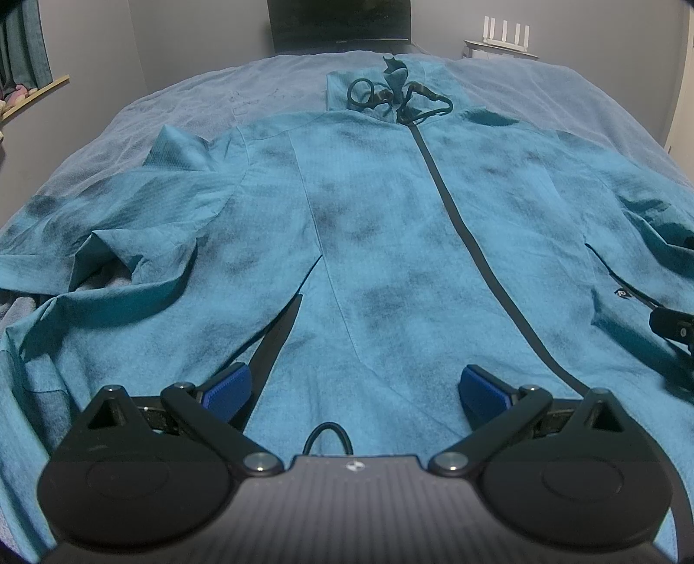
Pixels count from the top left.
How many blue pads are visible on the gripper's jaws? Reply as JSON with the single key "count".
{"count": 2}
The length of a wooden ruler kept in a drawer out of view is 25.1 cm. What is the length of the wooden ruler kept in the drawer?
The wooden ruler is 25.1 cm long.
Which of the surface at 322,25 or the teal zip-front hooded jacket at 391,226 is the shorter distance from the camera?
The teal zip-front hooded jacket at 391,226
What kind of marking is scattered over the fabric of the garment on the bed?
The fabric has blurry, darker smudge-like patches scattered over it.
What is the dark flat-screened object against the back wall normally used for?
It is normally used for displaying video or images.
